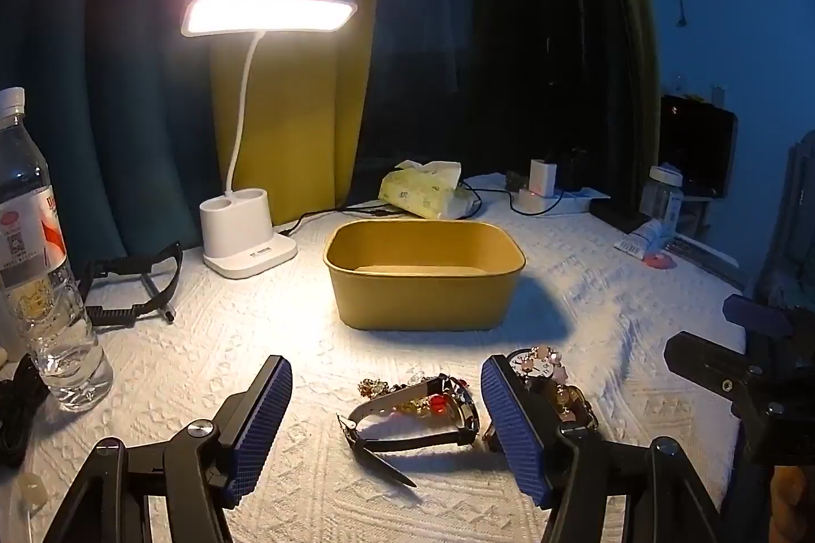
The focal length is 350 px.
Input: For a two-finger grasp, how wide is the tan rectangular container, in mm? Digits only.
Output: 142
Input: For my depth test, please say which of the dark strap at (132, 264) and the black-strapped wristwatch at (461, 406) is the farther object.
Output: dark strap
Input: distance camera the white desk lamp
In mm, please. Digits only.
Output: 385
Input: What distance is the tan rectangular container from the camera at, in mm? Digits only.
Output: 361
